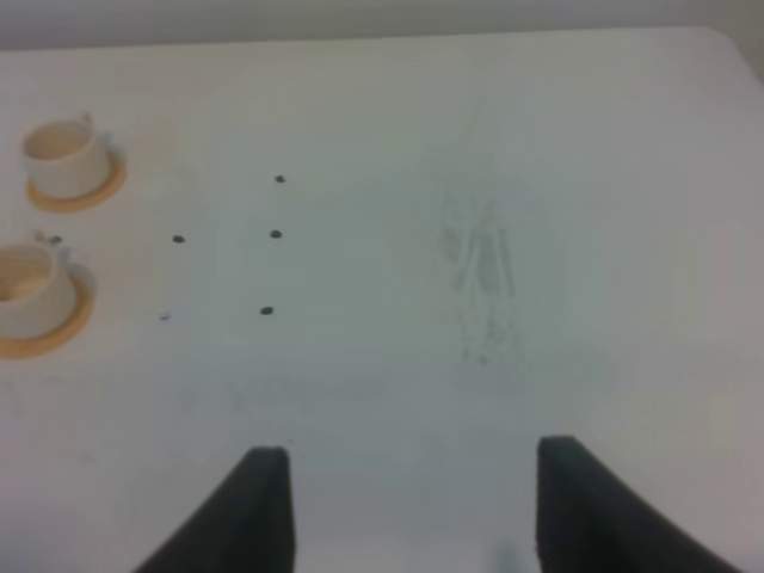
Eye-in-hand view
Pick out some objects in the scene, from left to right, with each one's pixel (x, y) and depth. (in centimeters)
1. white cup: [37, 294]; 41.1 cm
2. white cup: [65, 159]; 49.7 cm
3. orange coaster: [80, 314]; 44.8 cm
4. orange coaster: [117, 177]; 54.1 cm

